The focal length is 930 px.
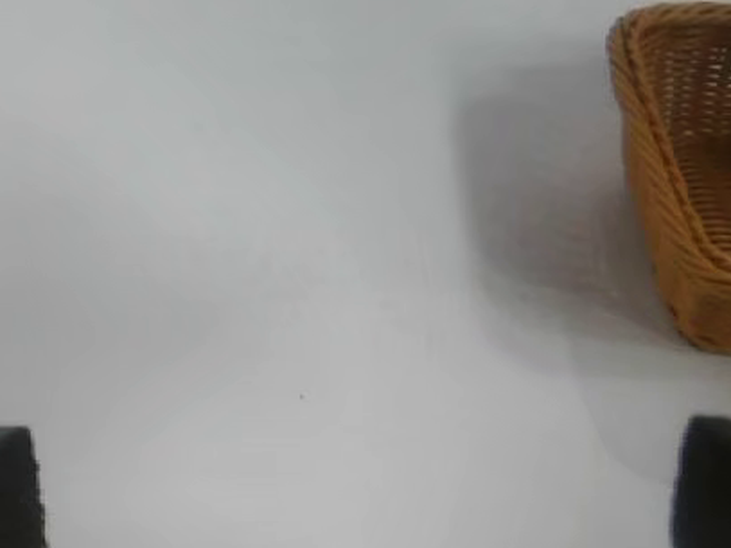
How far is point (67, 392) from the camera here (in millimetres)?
420

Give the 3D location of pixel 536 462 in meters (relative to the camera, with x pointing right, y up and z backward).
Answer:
(0.076, -0.084, -0.410)

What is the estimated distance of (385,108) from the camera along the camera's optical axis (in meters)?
0.557

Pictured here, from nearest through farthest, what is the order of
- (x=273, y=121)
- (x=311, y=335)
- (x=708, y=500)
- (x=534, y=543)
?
(x=708, y=500)
(x=534, y=543)
(x=311, y=335)
(x=273, y=121)

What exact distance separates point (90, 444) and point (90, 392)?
0.027 metres

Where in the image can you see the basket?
(717, 270)

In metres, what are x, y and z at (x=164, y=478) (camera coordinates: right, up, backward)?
(-0.086, -0.087, -0.395)

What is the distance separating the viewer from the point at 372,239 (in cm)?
49.0

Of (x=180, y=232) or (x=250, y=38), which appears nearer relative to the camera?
(x=180, y=232)

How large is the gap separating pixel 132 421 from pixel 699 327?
26.1cm

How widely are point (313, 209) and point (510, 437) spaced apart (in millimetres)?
166

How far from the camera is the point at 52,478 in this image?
1.289ft

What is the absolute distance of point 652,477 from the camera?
0.409 meters

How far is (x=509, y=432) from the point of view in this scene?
1.375 feet

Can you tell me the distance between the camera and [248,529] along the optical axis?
38.2cm

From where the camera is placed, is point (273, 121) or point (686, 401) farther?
point (273, 121)

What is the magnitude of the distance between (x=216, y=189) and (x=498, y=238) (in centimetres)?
15.5

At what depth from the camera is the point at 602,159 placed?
54.0 centimetres
